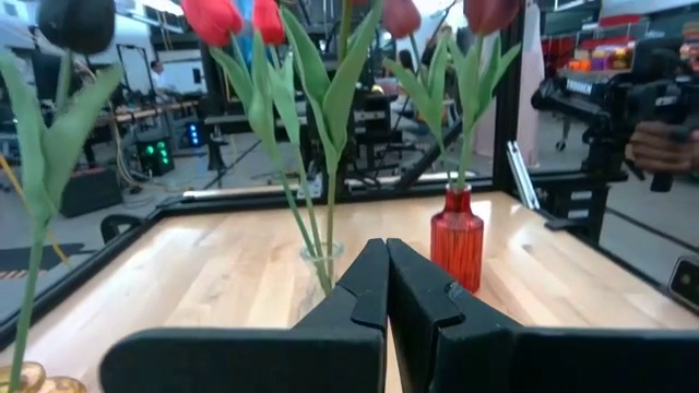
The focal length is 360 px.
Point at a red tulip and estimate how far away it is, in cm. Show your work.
Pixel: (212, 15)
Edge pixels: (189, 23), (243, 23)
Size in the image = 243 - 189 = 54 px
True size ≈ 3.9 cm
Depth = focal length × true size / size in the image = 360 × 3.9 / 54 = 26.0 cm
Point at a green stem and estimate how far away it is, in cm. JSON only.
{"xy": [39, 228], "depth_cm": 19.5}
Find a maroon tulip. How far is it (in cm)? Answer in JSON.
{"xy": [399, 20], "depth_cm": 33.9}
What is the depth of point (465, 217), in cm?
39.8
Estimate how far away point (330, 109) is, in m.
0.215
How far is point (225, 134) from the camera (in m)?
1.324
